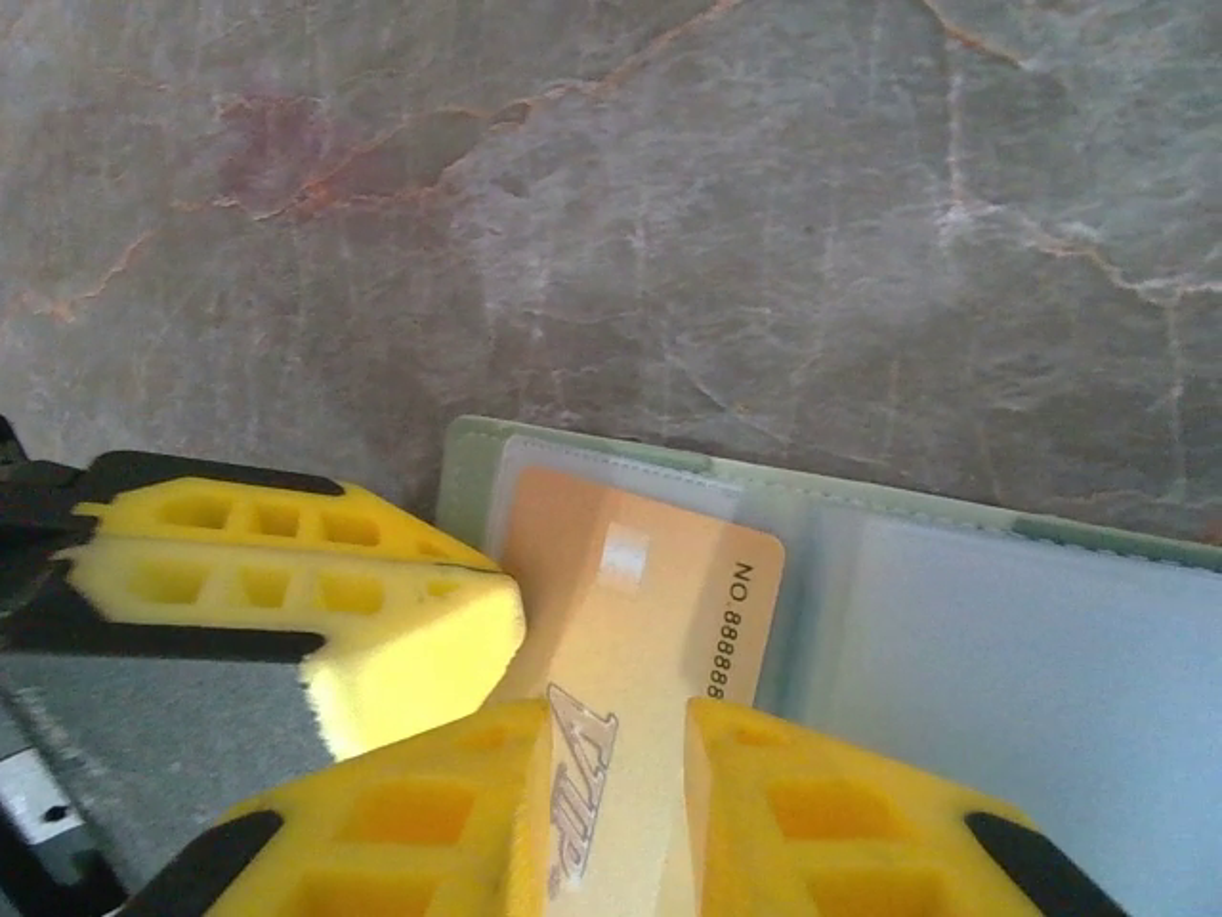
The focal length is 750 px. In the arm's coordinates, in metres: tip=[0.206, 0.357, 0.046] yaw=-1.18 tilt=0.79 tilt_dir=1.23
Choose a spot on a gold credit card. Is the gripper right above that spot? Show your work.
Gold credit card: pixel (631, 574)
Where the gripper would land: (720, 688)
Offset right in the picture ≈ -0.017 m
Offset up in the picture ≈ 0.017 m
Picture right, in the arm's axes = (cos(yaw), sin(yaw)) = (cos(-1.18), sin(-1.18)) = (0.381, -0.925)
Picture up, in the arm's axes = (-sin(yaw), cos(yaw)) = (0.925, 0.381)
Move = offset right * picture right + offset up * picture up = -0.017 * (0.381, -0.925) + 0.017 * (0.925, 0.381) = (0.009, 0.022) m
Goal = tip + move = (0.206, 0.357) + (0.009, 0.022) = (0.215, 0.379) m
Length of the move = sqrt(0.009^2 + 0.022^2) = 0.024 m
Lined up (within 0.02 m)? 0.024 >= 0.02, so no
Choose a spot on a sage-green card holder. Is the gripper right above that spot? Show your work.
Sage-green card holder: pixel (993, 631)
Where the gripper would land: (720, 688)
Offset right in the picture ≈ 0.038 m
Offset up in the picture ≈ 0.014 m
Picture right, in the arm's axes = (cos(yaw), sin(yaw)) = (cos(-1.18), sin(-1.18)) = (0.381, -0.925)
Picture up, in the arm's axes = (-sin(yaw), cos(yaw)) = (0.925, 0.381)
Move = offset right * picture right + offset up * picture up = 0.038 * (0.381, -0.925) + 0.014 * (0.925, 0.381) = (0.027, -0.030) m
Goal = tip + move = (0.206, 0.357) + (0.027, -0.030) = (0.233, 0.327) m
Length of the move = sqrt(0.027^2 + (-0.030)^2) = 0.040 m
Lined up (within 0.02 m)? 0.040 >= 0.02, so no
